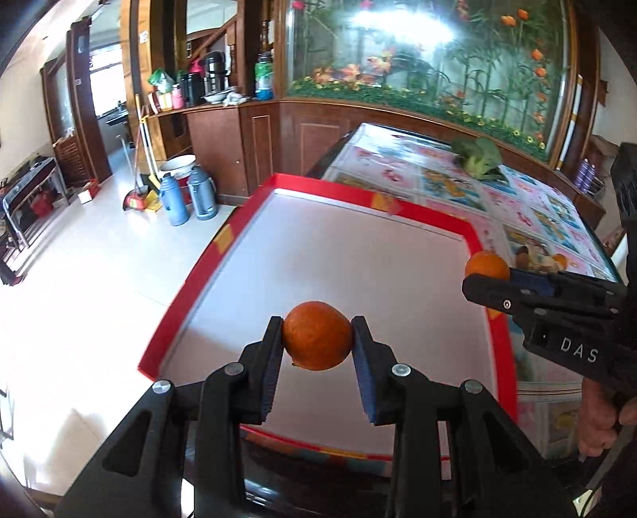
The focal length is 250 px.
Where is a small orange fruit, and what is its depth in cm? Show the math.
Pixel: (317, 333)
Endpoints: (282, 336), (351, 336)
Span in the image = 351 - 282 = 69 px
Real span ≈ 3.0 cm
Distance = focal length * real span / span in the image = 250 * 3.0 / 69 = 10.9 cm
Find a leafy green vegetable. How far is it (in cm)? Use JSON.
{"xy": [481, 157], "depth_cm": 40.5}
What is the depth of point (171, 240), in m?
1.357
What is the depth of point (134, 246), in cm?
130.7
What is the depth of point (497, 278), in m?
0.113
